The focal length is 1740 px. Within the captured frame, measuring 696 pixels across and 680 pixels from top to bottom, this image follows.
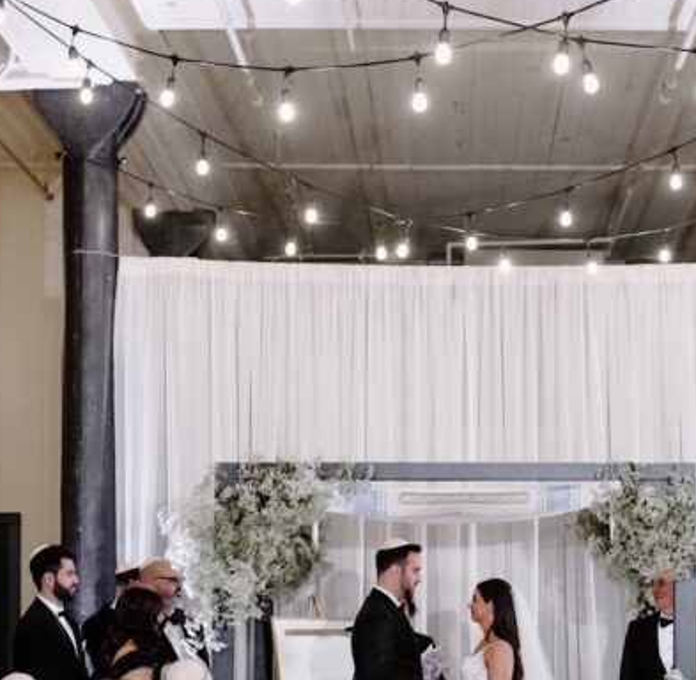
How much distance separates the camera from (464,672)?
8246 millimetres

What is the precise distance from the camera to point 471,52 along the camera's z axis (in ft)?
38.5

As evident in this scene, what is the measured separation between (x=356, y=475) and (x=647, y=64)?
13.9ft

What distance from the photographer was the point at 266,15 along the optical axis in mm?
10203

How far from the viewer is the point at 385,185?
51.4 ft

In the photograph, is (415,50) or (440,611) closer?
(440,611)

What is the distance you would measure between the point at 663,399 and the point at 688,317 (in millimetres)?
550

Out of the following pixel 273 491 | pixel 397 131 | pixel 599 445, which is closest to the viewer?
pixel 273 491

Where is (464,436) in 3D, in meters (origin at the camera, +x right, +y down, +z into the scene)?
(0.75, 0.62, 11.17)

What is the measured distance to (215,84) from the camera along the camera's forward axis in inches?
497

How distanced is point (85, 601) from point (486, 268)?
3.24 m

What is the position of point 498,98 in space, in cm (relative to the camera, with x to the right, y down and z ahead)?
(111, -177, 1290)

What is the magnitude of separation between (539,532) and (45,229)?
5.67 metres

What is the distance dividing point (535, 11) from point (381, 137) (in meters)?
4.20

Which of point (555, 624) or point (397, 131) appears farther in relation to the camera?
point (397, 131)

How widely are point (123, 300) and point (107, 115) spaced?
1.13m

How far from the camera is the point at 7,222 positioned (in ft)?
45.5

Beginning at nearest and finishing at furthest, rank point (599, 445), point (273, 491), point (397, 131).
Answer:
point (273, 491), point (599, 445), point (397, 131)

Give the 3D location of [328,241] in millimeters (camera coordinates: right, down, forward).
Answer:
(-192, -995, 17914)

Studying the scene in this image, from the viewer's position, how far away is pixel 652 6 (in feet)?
32.3

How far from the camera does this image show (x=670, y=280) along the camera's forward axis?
11195mm

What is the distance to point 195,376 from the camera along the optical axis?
11129 mm
